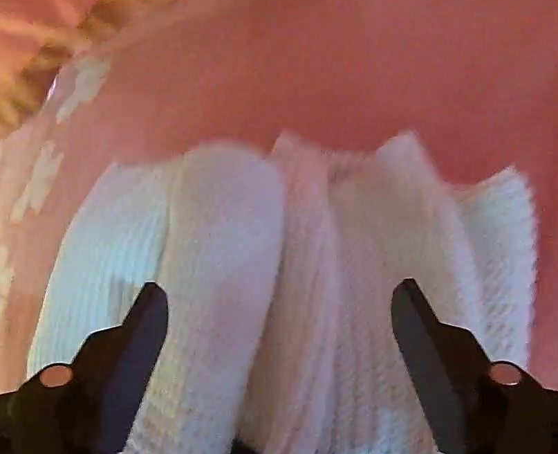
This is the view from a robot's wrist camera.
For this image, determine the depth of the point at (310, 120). The depth is 23.9 cm.
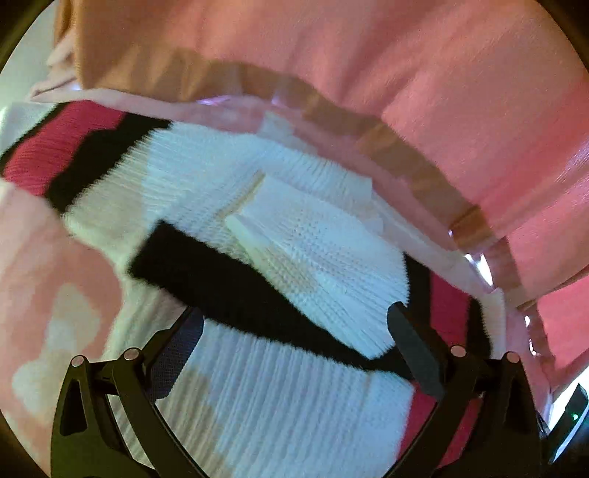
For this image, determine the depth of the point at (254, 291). The depth is 14.3 cm.
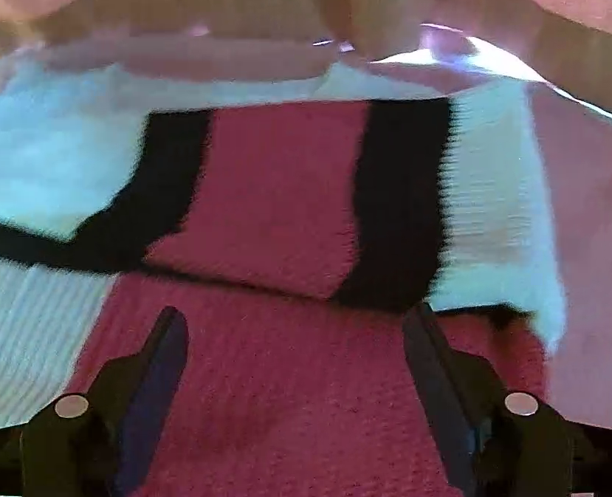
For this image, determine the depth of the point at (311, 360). The depth is 20.0 cm.
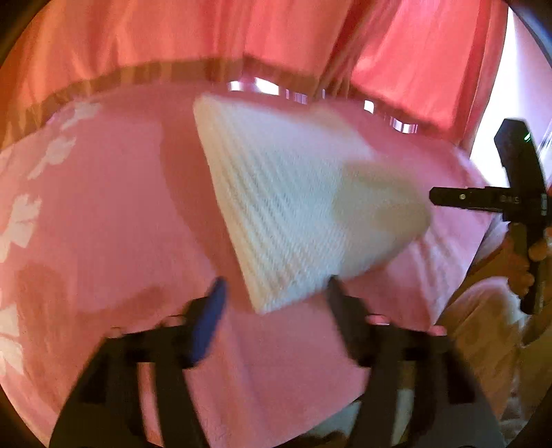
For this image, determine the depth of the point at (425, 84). The depth is 49.4 cm.
